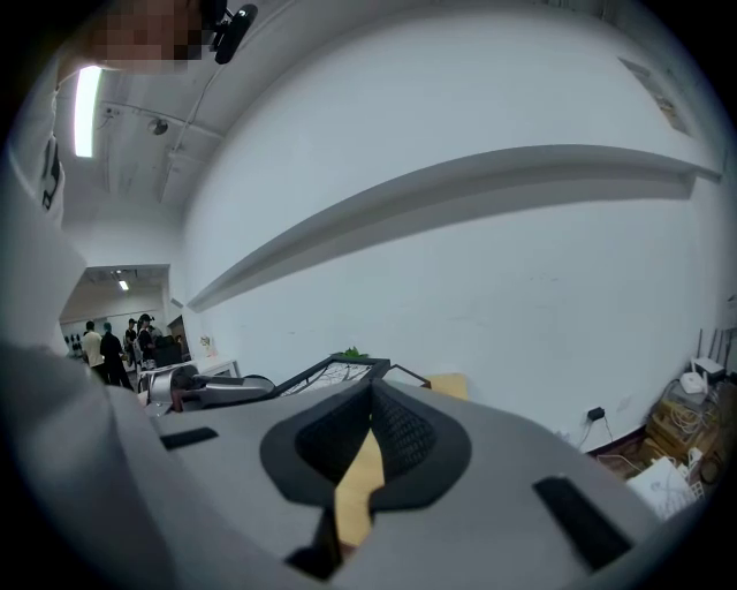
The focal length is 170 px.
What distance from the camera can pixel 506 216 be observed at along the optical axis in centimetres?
54.6

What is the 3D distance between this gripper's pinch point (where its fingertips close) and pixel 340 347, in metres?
0.841

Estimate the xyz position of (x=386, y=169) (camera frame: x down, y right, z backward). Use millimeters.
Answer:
(-460, 60, -561)

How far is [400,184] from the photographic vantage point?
23.76 inches

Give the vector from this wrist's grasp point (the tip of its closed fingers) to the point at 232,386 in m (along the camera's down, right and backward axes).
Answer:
(0.052, -0.150, -0.046)

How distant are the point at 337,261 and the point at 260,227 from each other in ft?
1.697

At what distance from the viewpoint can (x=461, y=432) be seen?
51 millimetres

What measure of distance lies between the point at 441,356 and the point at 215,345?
101.45 inches

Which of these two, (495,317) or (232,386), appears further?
(495,317)

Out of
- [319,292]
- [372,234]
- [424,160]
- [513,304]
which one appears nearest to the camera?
[424,160]

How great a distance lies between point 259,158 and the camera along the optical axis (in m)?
0.887

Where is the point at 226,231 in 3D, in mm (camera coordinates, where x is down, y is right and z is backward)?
(-499, -1133, -1095)

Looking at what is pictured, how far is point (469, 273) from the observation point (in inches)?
24.63

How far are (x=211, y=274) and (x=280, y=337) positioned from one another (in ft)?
3.203

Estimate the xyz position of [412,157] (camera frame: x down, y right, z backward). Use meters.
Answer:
(-0.490, 0.152, -0.518)

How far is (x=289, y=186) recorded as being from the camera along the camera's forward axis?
763 mm

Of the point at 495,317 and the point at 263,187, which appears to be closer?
the point at 495,317

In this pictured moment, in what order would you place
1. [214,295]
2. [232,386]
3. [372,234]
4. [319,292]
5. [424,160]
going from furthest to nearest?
1. [214,295]
2. [319,292]
3. [372,234]
4. [424,160]
5. [232,386]

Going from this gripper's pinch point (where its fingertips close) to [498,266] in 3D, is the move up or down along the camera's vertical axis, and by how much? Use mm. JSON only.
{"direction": "up", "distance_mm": 159}

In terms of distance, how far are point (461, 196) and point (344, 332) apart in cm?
82.9

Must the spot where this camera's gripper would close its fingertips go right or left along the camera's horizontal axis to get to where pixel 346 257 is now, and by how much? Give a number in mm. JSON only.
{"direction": "left", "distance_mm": 114}

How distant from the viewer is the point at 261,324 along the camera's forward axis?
3.973 ft

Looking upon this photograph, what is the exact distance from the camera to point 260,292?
3.903 feet

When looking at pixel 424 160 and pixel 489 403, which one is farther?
pixel 489 403

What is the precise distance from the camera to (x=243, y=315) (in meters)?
1.340

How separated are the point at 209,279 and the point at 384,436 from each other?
1.975 metres

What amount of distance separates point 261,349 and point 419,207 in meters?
1.470
